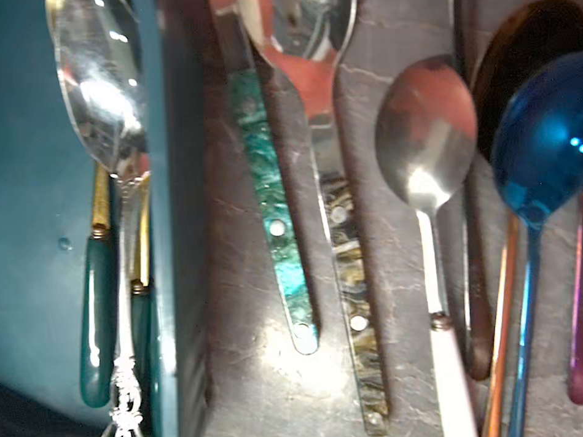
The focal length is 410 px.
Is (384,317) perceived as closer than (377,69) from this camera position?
No

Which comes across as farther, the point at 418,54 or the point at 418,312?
the point at 418,312

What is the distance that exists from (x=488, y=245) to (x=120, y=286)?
0.530 feet

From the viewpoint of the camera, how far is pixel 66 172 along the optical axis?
18.8 cm

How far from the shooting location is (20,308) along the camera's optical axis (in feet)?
0.679

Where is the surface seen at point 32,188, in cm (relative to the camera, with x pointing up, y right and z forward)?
(1.2, -11.9, 19.3)

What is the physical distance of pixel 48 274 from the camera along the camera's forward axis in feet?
0.657

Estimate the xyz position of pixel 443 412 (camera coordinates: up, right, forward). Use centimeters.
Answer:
(-8.2, 6.9, 18.1)

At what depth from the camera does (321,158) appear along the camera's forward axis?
16.7cm

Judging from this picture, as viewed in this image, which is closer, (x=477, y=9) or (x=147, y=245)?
(x=477, y=9)

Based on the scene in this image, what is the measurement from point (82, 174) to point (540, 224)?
192mm

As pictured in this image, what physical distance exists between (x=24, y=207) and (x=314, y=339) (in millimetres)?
147

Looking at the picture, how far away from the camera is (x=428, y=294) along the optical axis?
16.9 cm

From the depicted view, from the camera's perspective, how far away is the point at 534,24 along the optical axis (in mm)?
136

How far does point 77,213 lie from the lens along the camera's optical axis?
191mm

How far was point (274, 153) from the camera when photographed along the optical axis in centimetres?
16.9

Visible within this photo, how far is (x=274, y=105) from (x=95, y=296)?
11.4cm
